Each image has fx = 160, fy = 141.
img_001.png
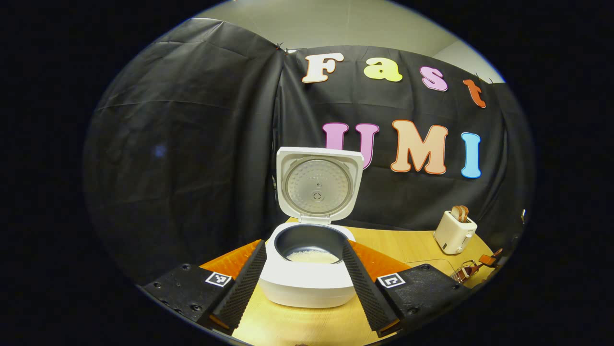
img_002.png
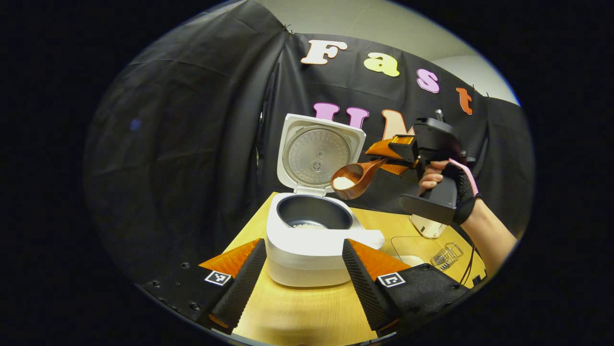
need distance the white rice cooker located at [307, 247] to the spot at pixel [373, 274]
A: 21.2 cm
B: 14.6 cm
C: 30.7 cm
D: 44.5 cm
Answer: B
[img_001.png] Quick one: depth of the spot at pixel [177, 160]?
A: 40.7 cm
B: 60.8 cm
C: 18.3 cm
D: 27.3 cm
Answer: A
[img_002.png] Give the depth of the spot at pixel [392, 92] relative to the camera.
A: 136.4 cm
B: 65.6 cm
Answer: B
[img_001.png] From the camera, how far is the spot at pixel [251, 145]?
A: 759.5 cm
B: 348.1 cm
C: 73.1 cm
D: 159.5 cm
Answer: C
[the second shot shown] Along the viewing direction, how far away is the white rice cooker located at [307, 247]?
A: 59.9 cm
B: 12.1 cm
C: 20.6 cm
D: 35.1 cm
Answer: C
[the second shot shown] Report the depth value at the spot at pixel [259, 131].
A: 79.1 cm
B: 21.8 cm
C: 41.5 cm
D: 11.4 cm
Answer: A
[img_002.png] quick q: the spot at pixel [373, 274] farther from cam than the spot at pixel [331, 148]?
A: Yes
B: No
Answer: B
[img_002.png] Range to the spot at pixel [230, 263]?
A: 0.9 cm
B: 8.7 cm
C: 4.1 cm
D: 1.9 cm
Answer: B
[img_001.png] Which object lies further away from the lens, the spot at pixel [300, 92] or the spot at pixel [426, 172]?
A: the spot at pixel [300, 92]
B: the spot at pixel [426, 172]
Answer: A
